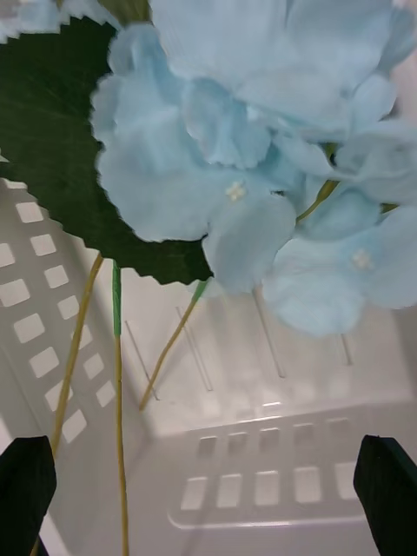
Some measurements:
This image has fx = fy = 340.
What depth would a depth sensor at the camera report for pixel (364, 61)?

10.0 cm from the camera.

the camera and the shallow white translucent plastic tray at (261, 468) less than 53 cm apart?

yes

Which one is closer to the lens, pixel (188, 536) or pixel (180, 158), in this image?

The nearer one is pixel (180, 158).

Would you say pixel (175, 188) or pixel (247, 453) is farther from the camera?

It's pixel (247, 453).

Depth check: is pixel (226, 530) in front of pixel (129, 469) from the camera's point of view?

yes

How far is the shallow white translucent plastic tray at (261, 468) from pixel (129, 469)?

I get 10.8 cm.

